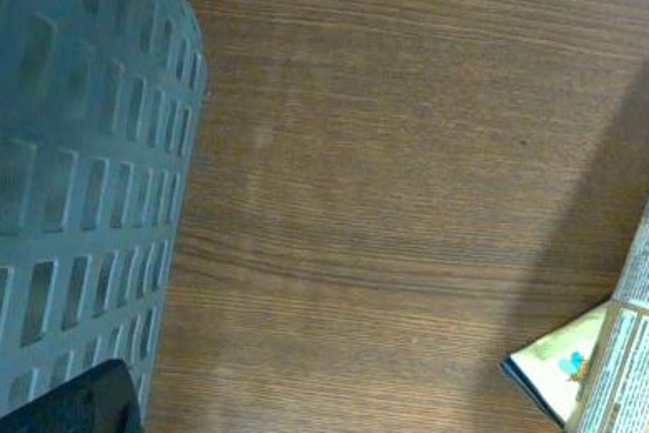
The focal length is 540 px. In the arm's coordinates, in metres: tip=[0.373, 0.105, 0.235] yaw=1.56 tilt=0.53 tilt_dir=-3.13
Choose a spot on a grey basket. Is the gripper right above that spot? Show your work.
Grey basket: at (40, 59)
Spot straight below the gripper: (409, 278)
Error right in the image ~ -0.114 m
Error up in the image ~ 0.080 m
Image right, in the arm's axes = (cos(yaw), sin(yaw)) = (cos(1.56), sin(1.56)) = (0.011, 1.000)
Image up, in the arm's axes = (-sin(yaw), cos(yaw)) = (-1.000, 0.011)
Move = error right * image right + error up * image up = -0.114 * (0.011, 1.000) + 0.080 * (-1.000, 0.011) = (-0.081, -0.113) m
New position = tip + move = (0.373, 0.105) + (-0.081, -0.113) = (0.292, -0.008) m
Distance to move = sqrt((-0.081)**2 + (-0.113)**2) = 0.139 m
Lined up (within 0.02 m)? 0.139 >= 0.02, so no
